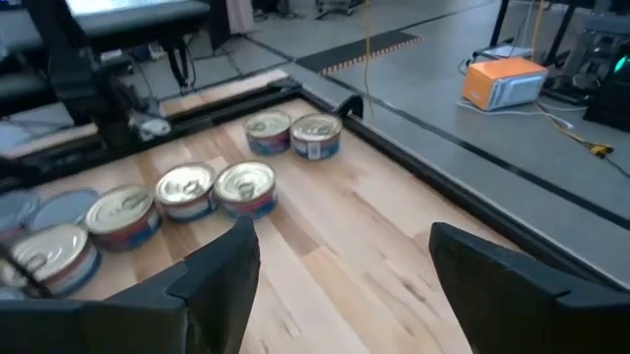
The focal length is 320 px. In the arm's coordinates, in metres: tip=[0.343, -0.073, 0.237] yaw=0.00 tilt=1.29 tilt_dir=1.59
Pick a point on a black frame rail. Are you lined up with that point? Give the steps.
Black frame rail: at (423, 175)
Spot straight below the gripper: below the image
Gap right in the image ~ 0.131 m
Gap up in the image ~ 0.316 m
Image right, in the arm's axes = (cos(yaw), sin(yaw)) = (cos(0.00), sin(0.00)) = (1.000, 0.000)
Image up, in the arm's axes = (-sin(yaw), cos(yaw)) = (0.000, 1.000)
Move = gap right * image right + gap up * image up = 0.131 * (1.000, 0.000) + 0.316 * (0.000, 1.000) = (0.131, 0.316) m
Goal = tip + move = (0.343, -0.073) + (0.131, 0.316) = (0.474, 0.243) m
Distance to move = sqrt(0.131**2 + 0.316**2) = 0.342 m
Lined up (within 0.02 m)? 0.342 >= 0.02, so no
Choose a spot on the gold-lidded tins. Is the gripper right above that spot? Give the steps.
Gold-lidded tins: at (246, 187)
Spot straight below the gripper: below the image
Gap right in the image ~ -0.126 m
Gap up in the image ~ 0.269 m
Image right, in the arm's axes = (cos(yaw), sin(yaw)) = (cos(0.00), sin(0.00)) = (1.000, 0.000)
Image up, in the arm's axes = (-sin(yaw), cos(yaw)) = (0.000, 1.000)
Move = gap right * image right + gap up * image up = -0.126 * (1.000, 0.000) + 0.269 * (0.000, 1.000) = (-0.126, 0.269) m
Goal = tip + move = (0.343, -0.073) + (-0.126, 0.269) = (0.217, 0.196) m
Distance to move = sqrt((-0.126)**2 + 0.269**2) = 0.297 m
Lined up (within 0.02 m)? 0.297 >= 0.02, so no
